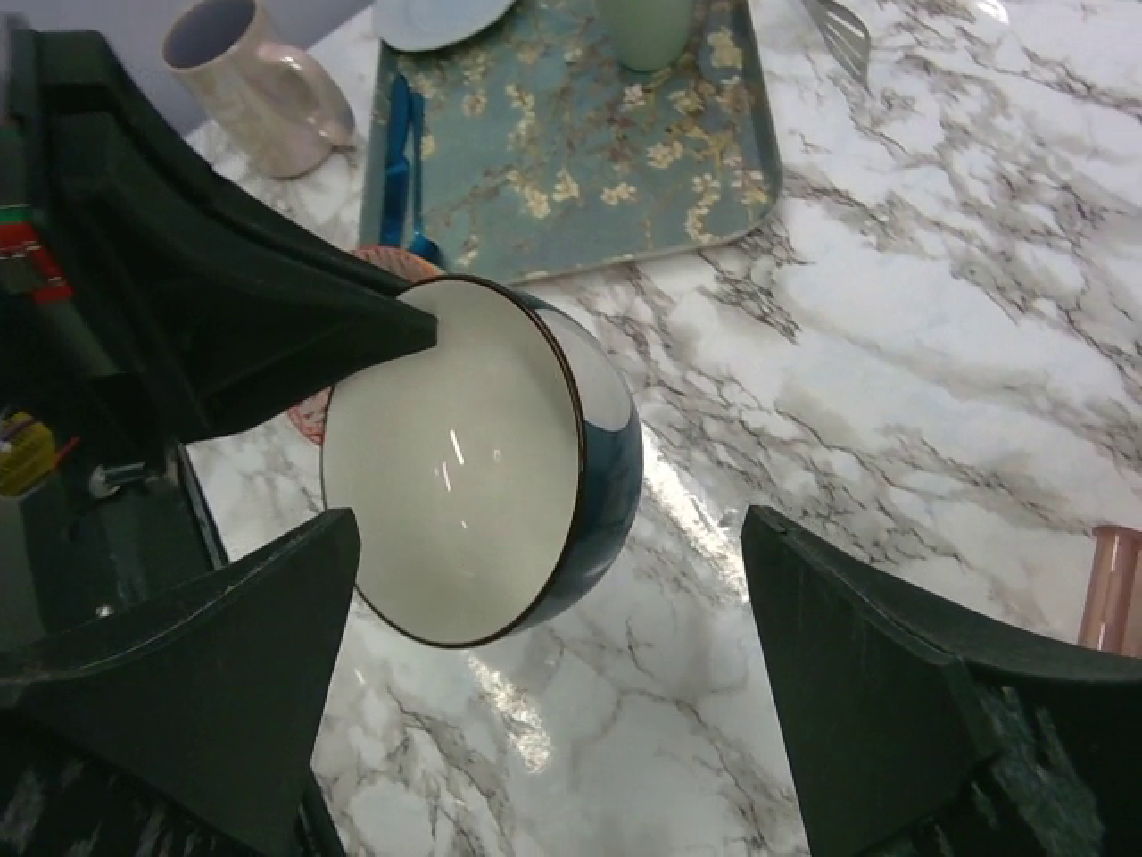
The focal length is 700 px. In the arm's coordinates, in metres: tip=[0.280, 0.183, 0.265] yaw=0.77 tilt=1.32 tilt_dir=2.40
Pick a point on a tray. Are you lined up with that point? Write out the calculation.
Tray: at (568, 161)
Going straight down, the gripper lands at: (677, 667)
Error right in the image ≈ -0.051 m
Error up in the image ≈ 0.356 m
Image right, in the arm's axes = (cos(yaw), sin(yaw)) = (cos(0.77), sin(0.77)) = (0.718, 0.696)
Image up, in the arm's axes = (-sin(yaw), cos(yaw)) = (-0.696, 0.718)
Move = error right * image right + error up * image up = -0.051 * (0.718, 0.696) + 0.356 * (-0.696, 0.718) = (-0.284, 0.220) m
New position = tip + move = (0.280, 0.183) + (-0.284, 0.220) = (-0.004, 0.403) m
Distance to move = sqrt((-0.284)^2 + 0.220^2) = 0.359 m
Lined up (within 0.02 m)? 0.359 >= 0.02, so no
